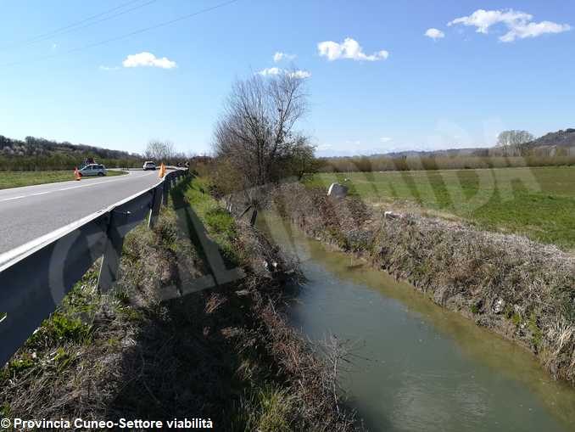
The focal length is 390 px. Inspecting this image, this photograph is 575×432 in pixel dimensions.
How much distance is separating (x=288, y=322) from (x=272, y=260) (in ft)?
8.44

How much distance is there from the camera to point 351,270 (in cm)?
1230

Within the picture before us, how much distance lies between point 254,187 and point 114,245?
18.0 metres

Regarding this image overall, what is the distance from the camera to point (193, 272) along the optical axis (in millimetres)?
5992

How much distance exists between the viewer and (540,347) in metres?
7.02

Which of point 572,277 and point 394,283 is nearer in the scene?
point 572,277

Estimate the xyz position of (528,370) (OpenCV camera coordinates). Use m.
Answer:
(4.19, 2.68, 6.79)

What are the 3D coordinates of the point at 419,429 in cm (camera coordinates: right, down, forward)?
(176, 286, 522)

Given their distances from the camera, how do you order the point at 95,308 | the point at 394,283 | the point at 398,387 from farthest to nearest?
the point at 394,283
the point at 398,387
the point at 95,308

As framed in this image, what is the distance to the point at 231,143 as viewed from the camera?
77.7 feet

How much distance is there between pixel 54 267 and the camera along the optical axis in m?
2.45

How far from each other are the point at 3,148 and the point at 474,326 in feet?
221

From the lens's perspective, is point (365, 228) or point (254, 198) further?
point (254, 198)

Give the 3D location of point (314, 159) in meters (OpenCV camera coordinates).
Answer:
(1.75, -3.67, 25.64)

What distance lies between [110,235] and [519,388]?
6.57m

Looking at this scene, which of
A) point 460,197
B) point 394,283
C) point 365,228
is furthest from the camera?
point 460,197

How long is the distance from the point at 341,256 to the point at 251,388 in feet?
33.9

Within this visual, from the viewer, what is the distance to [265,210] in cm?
2230

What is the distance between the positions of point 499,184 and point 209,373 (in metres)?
26.4

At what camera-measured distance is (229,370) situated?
399 cm

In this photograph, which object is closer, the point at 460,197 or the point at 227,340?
the point at 227,340

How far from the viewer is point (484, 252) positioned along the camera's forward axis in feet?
30.1

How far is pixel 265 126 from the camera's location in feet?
72.8
